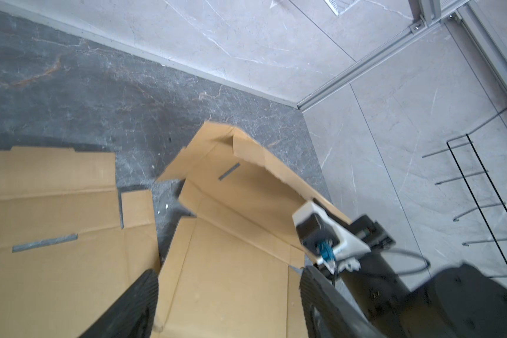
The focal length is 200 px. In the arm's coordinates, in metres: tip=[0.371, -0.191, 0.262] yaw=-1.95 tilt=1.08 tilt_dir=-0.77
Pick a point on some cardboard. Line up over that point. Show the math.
Cardboard: at (25, 299)
Where the gripper would land: (121, 281)
Offset right in the image: about -0.091 m
Offset up in the image: about -0.015 m
Image right, in the arm's axes = (cos(yaw), sin(yaw)) = (cos(-1.95), sin(-1.95)) = (-0.370, -0.929)
Image up, in the arm's axes = (-sin(yaw), cos(yaw)) = (0.929, -0.370)
Move = offset right * image right + offset up * image up = -0.091 * (-0.370, -0.929) + (-0.015) * (0.929, -0.370) = (0.020, 0.090) m
Target = tip + move = (0.371, -0.191) + (0.020, 0.090) = (0.391, -0.101) m
Length of the move = sqrt(0.020^2 + 0.090^2) = 0.092 m
Lined up before the move (within 0.02 m)? 0.092 >= 0.02, so no
